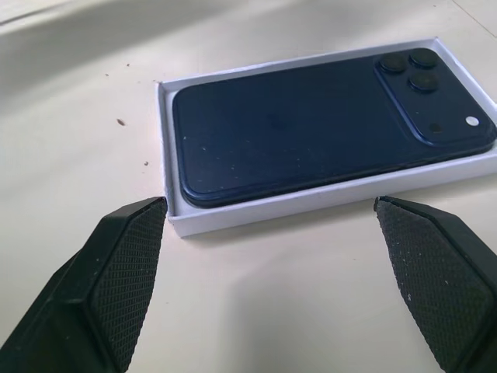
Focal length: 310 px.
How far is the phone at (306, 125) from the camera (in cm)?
16.5
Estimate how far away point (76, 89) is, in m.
0.220
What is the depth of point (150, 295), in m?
0.084
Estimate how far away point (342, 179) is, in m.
0.142
